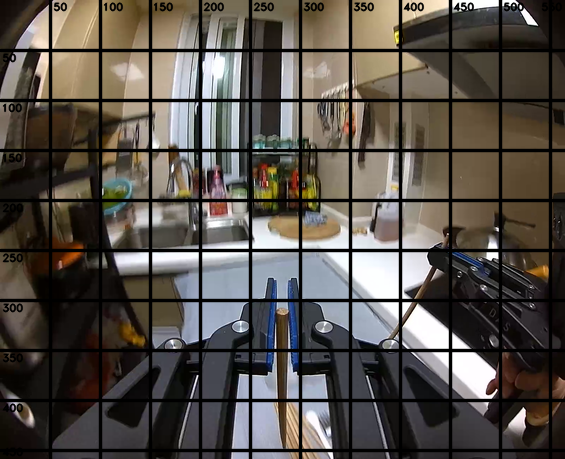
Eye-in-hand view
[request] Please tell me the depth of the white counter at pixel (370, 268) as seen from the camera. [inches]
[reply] 26.8 in.
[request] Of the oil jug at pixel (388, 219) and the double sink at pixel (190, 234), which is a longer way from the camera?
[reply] The double sink.
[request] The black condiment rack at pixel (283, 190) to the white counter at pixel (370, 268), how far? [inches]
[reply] 28.0 in.
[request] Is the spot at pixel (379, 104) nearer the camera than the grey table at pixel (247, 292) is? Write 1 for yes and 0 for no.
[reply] 0
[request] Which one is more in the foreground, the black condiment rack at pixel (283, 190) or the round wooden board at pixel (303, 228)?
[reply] The round wooden board.
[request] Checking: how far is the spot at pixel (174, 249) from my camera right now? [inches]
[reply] 30.7 in.
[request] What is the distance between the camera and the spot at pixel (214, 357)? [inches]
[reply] 2.4 in.
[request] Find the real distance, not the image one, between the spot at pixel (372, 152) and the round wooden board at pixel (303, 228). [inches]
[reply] 19.3 in.
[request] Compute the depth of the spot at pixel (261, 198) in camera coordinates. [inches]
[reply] 45.1 in.
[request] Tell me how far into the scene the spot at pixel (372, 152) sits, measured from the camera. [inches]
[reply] 36.0 in.
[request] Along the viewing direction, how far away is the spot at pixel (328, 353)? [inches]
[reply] 2.6 in.
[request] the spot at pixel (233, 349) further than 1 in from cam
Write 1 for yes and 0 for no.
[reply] 1
